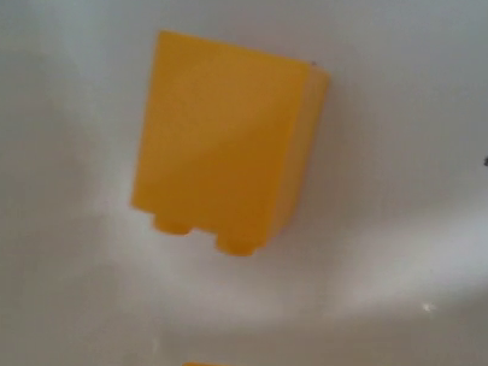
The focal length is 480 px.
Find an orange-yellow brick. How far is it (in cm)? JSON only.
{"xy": [234, 110], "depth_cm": 9.3}
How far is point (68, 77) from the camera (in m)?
0.130
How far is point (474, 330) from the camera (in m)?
0.124
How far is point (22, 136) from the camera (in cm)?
12.0
